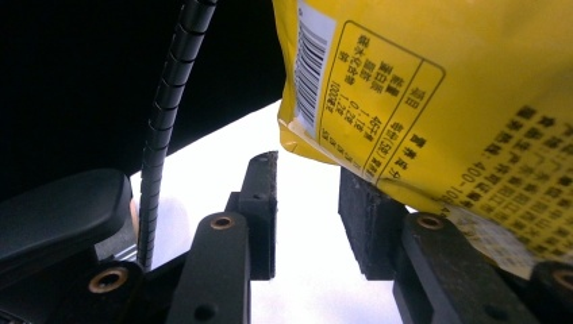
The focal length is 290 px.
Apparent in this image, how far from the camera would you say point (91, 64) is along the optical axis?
29.6cm

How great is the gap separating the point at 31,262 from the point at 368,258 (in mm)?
267

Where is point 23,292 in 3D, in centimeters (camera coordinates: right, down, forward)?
(-22.8, 11.4, 25.4)

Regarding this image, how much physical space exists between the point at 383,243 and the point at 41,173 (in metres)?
0.388

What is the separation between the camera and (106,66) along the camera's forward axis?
11.93 inches

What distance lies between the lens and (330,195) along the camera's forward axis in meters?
0.270

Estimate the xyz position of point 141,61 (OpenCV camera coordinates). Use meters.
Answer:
(-0.157, -0.109, 0.316)

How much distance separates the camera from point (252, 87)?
0.415 metres

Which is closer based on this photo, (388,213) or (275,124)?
(388,213)

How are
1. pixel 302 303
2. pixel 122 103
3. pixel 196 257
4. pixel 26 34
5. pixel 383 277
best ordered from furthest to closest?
pixel 122 103
pixel 26 34
pixel 302 303
pixel 383 277
pixel 196 257

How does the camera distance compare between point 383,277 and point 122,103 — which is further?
point 122,103

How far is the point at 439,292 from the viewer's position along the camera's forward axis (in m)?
0.054

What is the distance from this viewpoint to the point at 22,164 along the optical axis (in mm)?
314

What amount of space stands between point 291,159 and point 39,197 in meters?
0.240

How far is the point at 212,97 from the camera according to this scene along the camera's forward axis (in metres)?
0.397

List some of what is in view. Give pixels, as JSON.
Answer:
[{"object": "ribbed cable", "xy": [165, 115]}]

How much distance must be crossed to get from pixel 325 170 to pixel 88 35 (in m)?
0.266

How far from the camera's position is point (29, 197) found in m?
0.270
